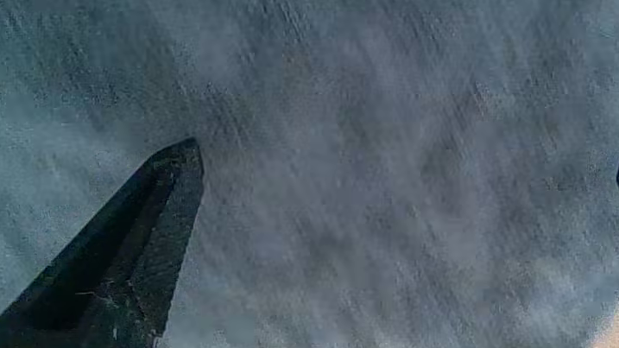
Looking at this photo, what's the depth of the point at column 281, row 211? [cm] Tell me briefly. Somewhere near 13.8 cm.
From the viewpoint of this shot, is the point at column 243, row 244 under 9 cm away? No.
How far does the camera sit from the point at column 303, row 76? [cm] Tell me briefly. About 12.2 cm.
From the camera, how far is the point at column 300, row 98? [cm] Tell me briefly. The depth is 12.4 cm.
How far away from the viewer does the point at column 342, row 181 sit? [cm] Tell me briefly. The depth is 13.5 cm.
